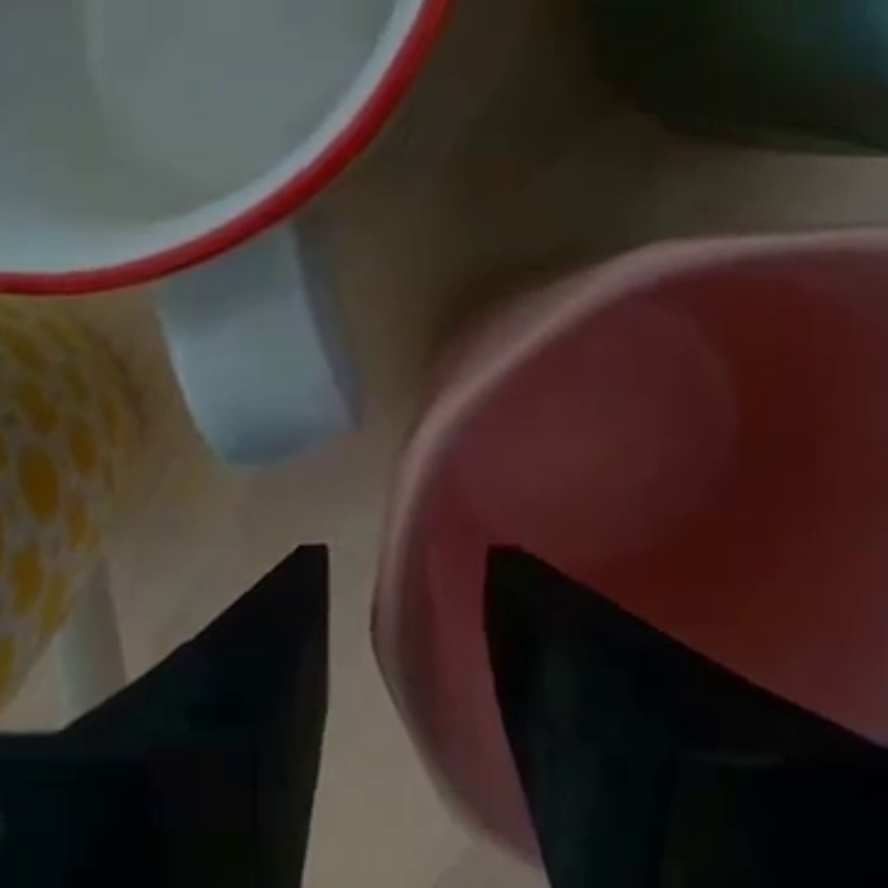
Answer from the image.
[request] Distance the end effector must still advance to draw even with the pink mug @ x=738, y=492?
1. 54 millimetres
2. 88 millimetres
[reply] 1.
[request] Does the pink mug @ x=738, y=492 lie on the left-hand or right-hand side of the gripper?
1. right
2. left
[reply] 1.
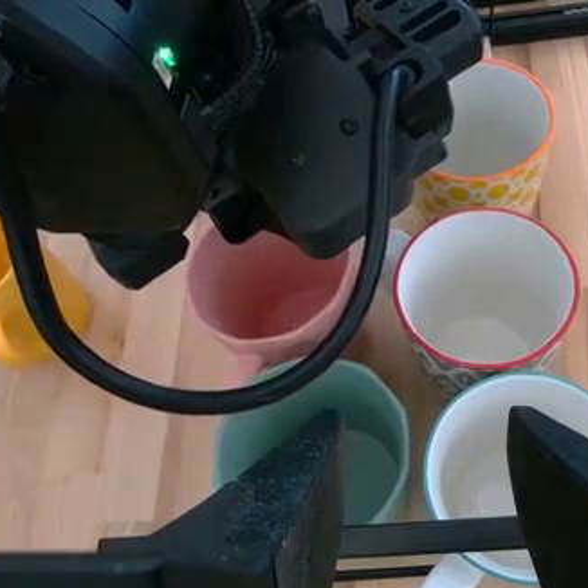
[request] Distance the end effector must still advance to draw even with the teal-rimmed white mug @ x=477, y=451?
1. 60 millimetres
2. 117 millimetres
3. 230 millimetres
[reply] 2.
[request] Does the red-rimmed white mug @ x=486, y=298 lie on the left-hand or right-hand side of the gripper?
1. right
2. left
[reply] 1.
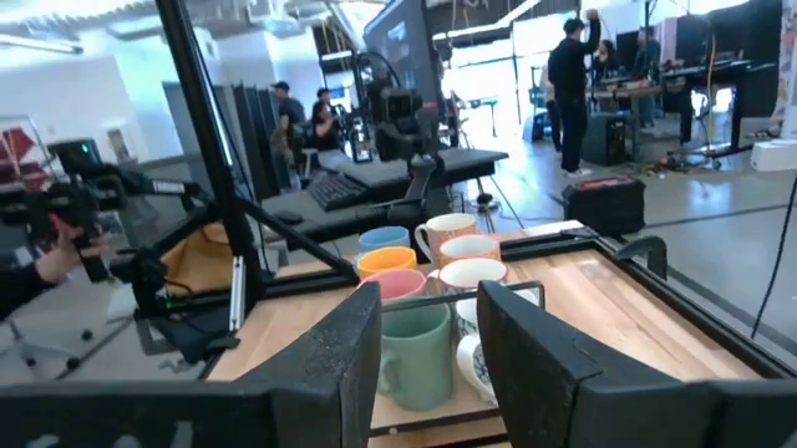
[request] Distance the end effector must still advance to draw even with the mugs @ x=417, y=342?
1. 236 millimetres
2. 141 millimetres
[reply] 1.
